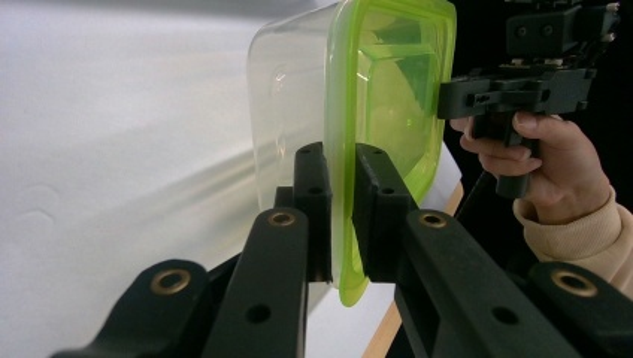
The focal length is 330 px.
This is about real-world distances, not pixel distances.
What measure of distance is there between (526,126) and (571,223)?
154 millimetres

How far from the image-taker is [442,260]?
0.06 meters

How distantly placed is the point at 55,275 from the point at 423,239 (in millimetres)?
134

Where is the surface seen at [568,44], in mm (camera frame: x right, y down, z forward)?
(189, -102, 242)

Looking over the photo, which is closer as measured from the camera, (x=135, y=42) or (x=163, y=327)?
(x=163, y=327)

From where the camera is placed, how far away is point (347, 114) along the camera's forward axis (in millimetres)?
103

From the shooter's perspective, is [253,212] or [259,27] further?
[259,27]

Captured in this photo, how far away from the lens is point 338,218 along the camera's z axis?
112 mm

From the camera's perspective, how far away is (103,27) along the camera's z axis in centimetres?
17.8

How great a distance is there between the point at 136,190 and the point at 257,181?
0.07 metres

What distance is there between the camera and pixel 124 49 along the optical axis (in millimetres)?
181

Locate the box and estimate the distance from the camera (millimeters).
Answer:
[387,82], 186 millimeters

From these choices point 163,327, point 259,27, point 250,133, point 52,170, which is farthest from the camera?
point 259,27

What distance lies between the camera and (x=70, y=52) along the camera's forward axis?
16.0 cm

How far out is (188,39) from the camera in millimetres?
219

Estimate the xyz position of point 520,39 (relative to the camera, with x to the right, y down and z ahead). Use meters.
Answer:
(0.166, -0.115, 0.263)

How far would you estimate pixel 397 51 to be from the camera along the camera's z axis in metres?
0.18

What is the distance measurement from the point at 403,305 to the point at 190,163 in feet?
0.47
